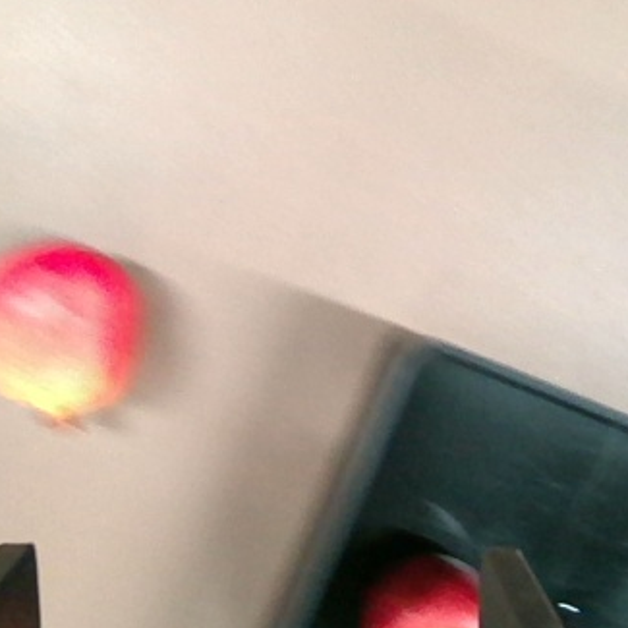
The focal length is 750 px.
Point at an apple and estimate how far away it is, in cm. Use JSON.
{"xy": [53, 314], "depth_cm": 31.7}
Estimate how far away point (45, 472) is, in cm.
39.8
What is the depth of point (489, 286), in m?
0.386
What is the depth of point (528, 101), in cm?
37.4
